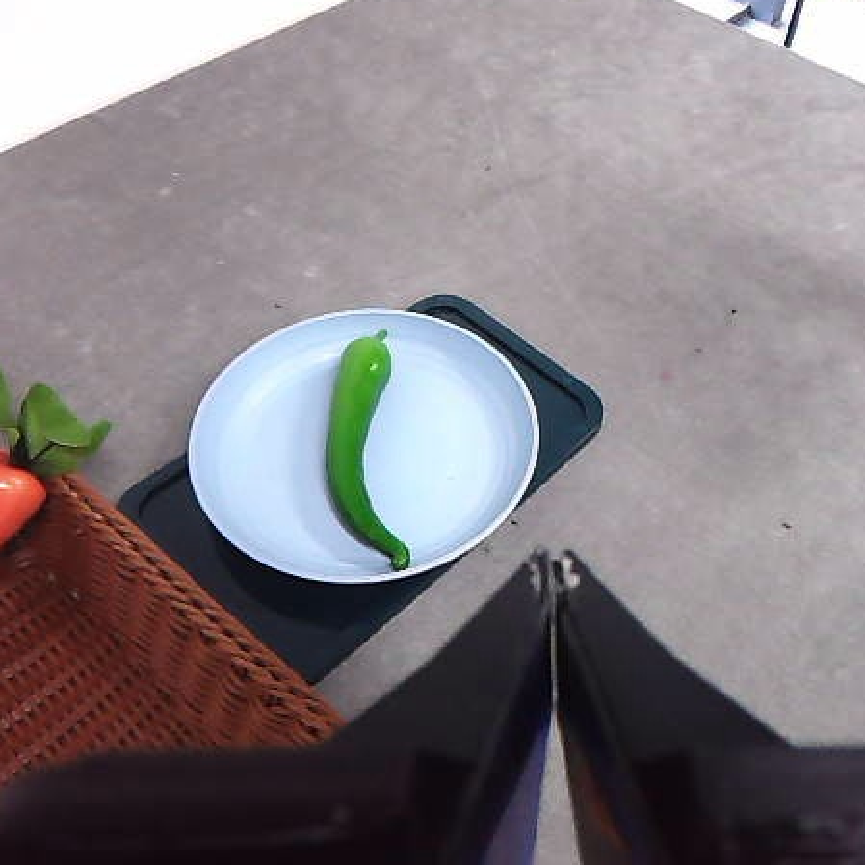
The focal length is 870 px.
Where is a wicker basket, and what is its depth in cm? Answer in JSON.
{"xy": [83, 644], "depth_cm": 43.7}
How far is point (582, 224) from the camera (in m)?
0.69
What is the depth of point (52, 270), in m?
0.61
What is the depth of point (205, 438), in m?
0.51
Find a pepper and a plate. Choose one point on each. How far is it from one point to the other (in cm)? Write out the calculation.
Pepper: pixel (361, 378), depth: about 53.7 cm
Plate: pixel (451, 449), depth: about 53.8 cm
Difference across the image: about 7.1 cm
Depth difference = 53.8 - 53.7 = 0.1 cm
Distance = sqrt(difference across the image^2 + depth difference^2) = sqrt(7.1^2 + 0.1^2) = 7.1 cm
